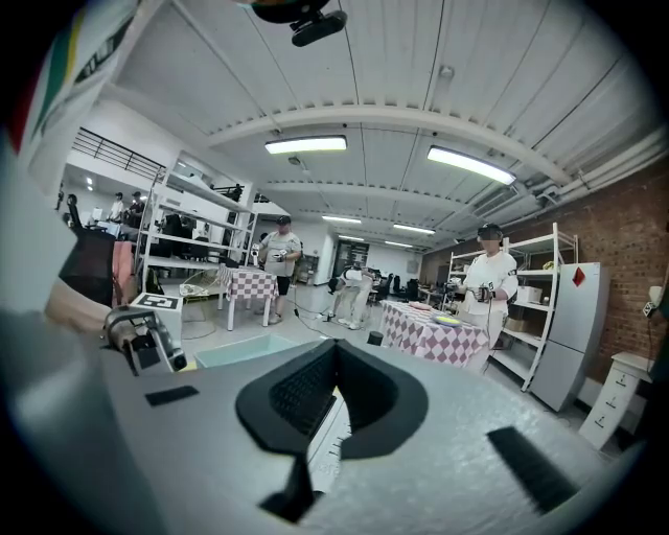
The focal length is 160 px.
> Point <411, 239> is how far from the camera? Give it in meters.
The depth is 5.426 m.
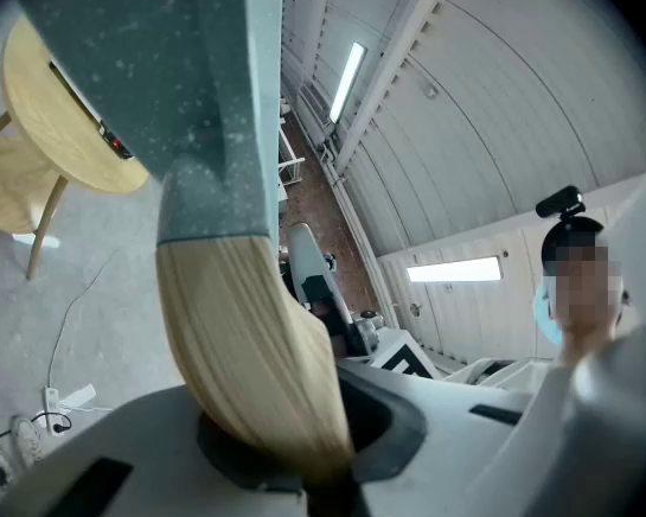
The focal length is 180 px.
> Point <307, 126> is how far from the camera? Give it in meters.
The depth is 3.444 m.
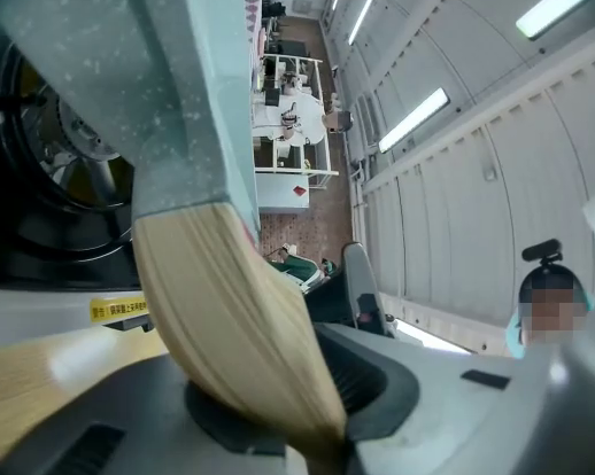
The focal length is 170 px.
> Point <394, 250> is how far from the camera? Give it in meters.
The depth is 2.790 m.
